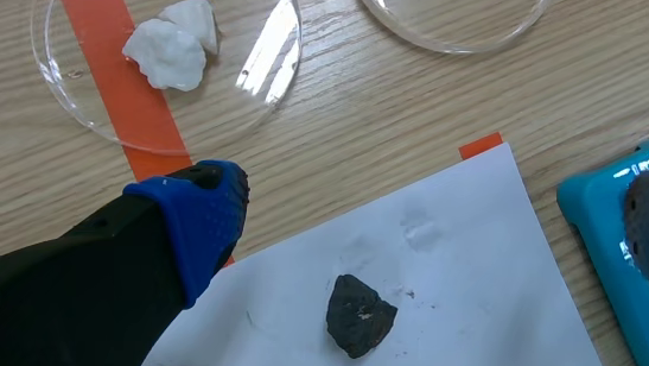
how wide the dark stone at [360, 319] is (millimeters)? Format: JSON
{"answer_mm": 23}

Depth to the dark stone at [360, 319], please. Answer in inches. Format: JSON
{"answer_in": 6.4}

